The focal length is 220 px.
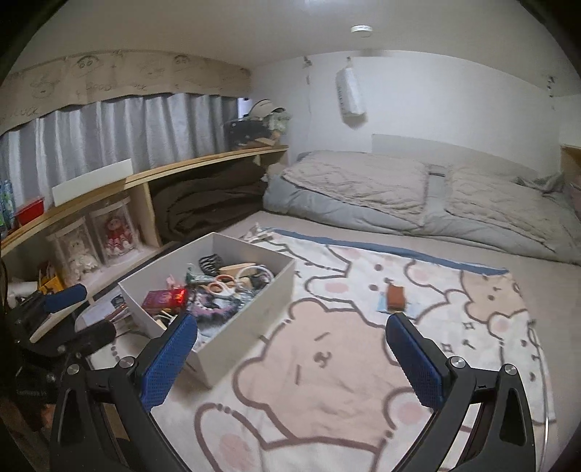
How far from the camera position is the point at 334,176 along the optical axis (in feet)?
3.247

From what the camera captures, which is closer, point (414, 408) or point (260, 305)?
point (414, 408)

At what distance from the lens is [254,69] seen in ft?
3.974

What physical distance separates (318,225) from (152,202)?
686 mm

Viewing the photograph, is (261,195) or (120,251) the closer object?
(120,251)

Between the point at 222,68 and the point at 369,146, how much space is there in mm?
1061

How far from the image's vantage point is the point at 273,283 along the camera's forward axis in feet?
1.369

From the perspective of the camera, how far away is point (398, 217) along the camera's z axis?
862 mm

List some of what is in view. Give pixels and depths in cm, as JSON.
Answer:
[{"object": "box", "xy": [251, 327], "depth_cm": 38.0}]

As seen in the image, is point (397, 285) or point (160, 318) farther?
point (397, 285)

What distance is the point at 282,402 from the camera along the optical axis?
0.286m

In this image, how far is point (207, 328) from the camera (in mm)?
351

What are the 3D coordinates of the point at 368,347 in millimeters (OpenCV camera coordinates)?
(143, 183, 377)

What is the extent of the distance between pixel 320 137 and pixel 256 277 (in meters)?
1.125

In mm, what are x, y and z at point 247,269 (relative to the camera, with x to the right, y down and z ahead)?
(-106, 47, 525)

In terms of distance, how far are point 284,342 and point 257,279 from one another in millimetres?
165

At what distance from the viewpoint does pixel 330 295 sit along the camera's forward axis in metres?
0.532

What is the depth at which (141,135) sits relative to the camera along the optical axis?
78.5 centimetres
